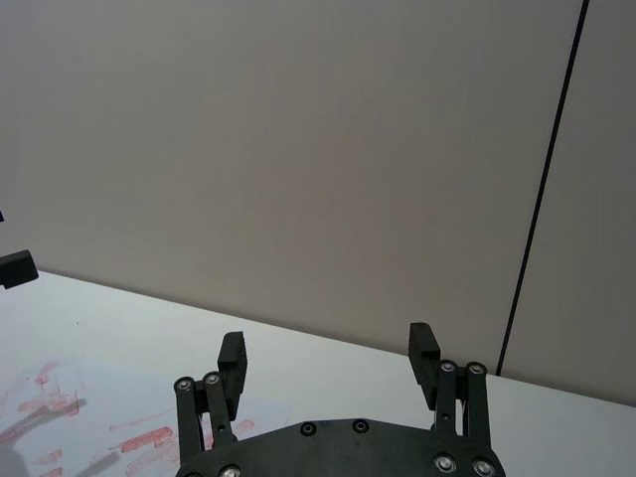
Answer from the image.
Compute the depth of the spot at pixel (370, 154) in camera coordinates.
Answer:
Its depth is about 43.8 cm.
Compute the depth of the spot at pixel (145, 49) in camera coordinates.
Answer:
Its depth is about 48.0 cm.
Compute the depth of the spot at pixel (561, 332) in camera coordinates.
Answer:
Its depth is about 42.9 cm.
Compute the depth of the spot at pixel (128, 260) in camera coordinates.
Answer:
Its depth is about 57.4 cm.
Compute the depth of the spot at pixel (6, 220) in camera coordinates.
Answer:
Its depth is about 62.1 cm.
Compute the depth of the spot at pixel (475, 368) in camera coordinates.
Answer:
Its depth is about 14.4 cm.
